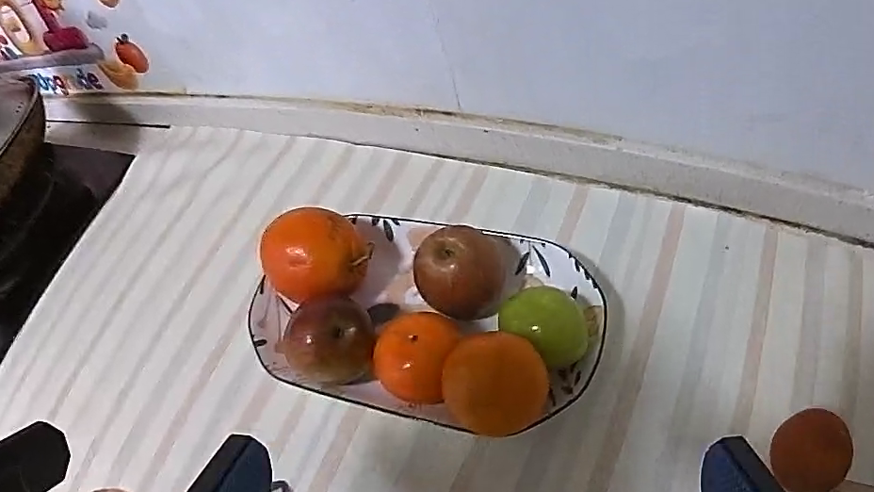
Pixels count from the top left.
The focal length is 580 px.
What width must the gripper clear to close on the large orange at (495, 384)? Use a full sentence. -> The width of the large orange at (495, 384) is 60 mm.
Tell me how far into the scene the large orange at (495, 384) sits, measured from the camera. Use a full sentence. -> In this image, the depth of the large orange at (495, 384) is roughly 323 mm.
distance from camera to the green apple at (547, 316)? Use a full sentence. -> The depth of the green apple at (547, 316) is 356 mm.
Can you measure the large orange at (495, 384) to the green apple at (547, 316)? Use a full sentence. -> The Euclidean distance from the large orange at (495, 384) to the green apple at (547, 316) measures 59 mm.
